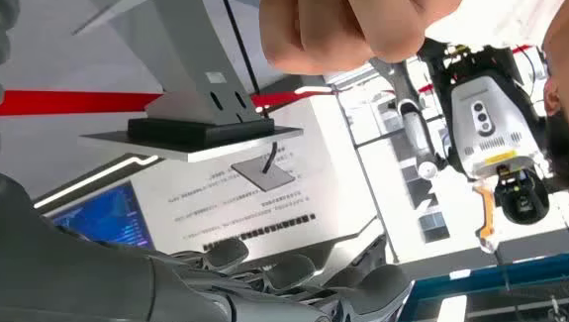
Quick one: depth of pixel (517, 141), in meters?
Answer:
Roughly 1.60 meters.
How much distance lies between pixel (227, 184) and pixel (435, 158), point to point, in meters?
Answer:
Around 3.58 meters.
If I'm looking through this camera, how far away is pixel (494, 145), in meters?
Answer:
1.62 meters, roughly.
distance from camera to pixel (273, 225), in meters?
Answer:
About 5.05 meters.
